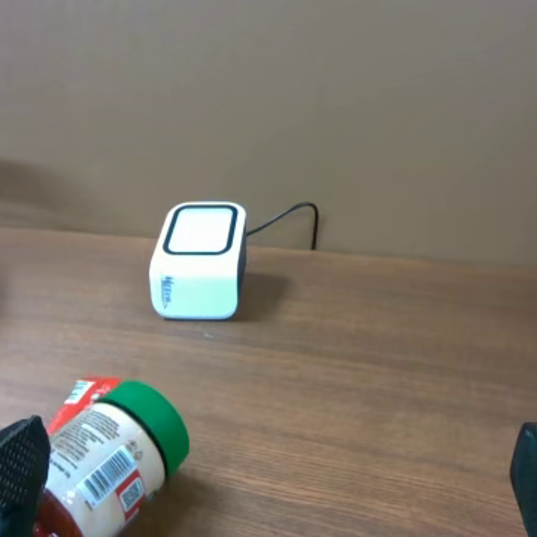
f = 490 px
The displacement from the fingertips to the jar in the end-effector frame is 3.5 inches left, 5.0 inches down and 5.0 inches forward.
